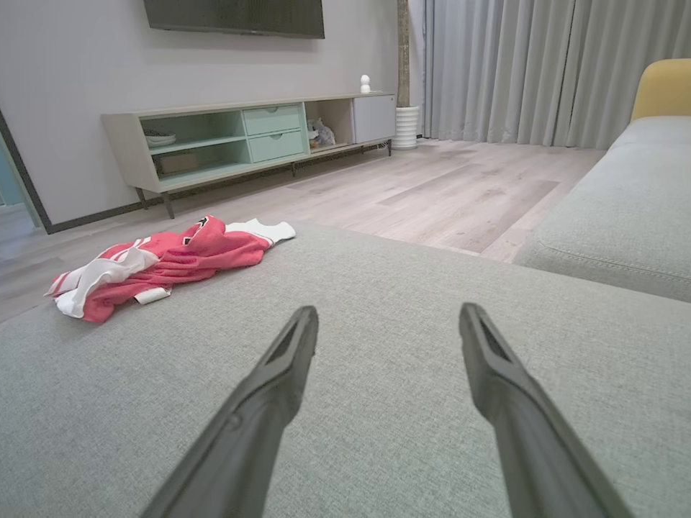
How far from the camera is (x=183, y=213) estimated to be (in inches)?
78.87

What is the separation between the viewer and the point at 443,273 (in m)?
0.376

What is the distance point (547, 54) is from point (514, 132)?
0.669 meters

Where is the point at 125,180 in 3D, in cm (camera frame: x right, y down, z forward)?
(-117.8, -42.0, 205.7)

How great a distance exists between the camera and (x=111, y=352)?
1.031 feet

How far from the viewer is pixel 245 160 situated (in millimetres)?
2220

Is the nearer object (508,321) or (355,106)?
(508,321)

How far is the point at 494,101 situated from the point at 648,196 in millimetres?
3247

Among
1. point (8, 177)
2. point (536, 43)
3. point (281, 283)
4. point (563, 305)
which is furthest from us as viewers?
point (536, 43)

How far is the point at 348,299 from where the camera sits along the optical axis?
13.28 inches

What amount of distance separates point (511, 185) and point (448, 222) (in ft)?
2.347

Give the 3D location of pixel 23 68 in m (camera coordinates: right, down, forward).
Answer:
(-1.394, -0.825, 1.670)

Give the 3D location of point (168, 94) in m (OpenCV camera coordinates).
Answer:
(-0.972, -0.908, 2.125)

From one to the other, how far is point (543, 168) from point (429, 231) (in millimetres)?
1416

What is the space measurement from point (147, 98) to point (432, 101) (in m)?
2.757

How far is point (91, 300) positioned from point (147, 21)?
218.1 centimetres

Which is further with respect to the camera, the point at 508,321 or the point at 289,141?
the point at 289,141

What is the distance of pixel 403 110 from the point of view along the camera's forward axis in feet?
10.596

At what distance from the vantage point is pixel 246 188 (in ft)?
7.819

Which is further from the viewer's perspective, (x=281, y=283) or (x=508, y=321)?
(x=281, y=283)

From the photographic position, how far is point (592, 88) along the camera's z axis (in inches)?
110.86

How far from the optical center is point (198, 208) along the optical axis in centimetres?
206.2

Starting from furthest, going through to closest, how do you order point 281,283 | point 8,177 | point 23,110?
point 8,177
point 23,110
point 281,283
